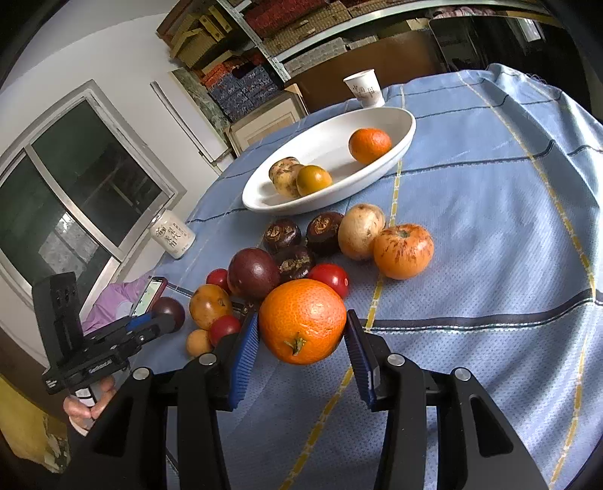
If you spun the picture half a turn, which of the large orange located at <302, 315> or the white paper cup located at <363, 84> would sit lower in the frame?
=> the white paper cup
Stretching a string straight from the camera to each, which of the large orange located at <302, 315> or the white paper cup needs more string?
=> the white paper cup
Under the convention that brightness falls off with distance from the lens in a depth image, which object shows up more brightly, the large orange located at <302, 315> or the white paper cup?
=> the large orange
Reading the photo as a north-up map, which of the large orange located at <302, 315> or the white paper cup would you reach first when walking in from its southern edge?
=> the large orange
